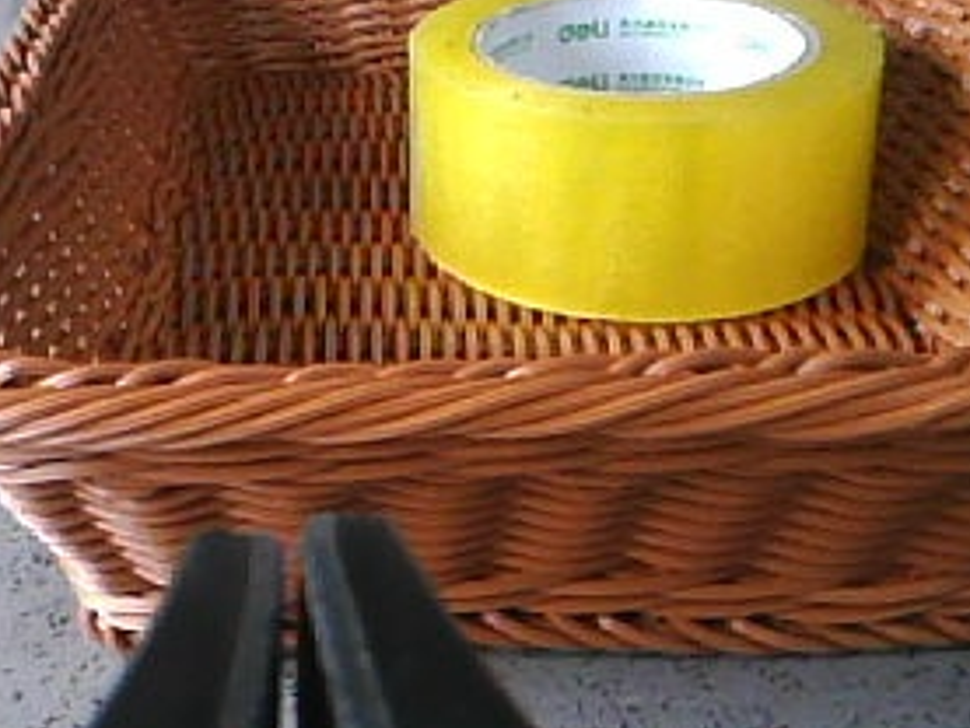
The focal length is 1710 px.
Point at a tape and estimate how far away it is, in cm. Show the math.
Position in the image: (642, 145)
Edges: (411, 147), (873, 147)
Size in pixels = 873 - 411 = 462 px
Actual size ≈ 10.5 cm
Distance = focal length * actual size / size in pixels = 1710 * 10.5 / 462 = 38.9 cm
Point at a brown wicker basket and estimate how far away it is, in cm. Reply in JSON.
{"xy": [152, 302], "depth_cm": 40.0}
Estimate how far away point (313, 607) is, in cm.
10.0
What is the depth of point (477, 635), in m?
0.293
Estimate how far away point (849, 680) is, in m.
0.289
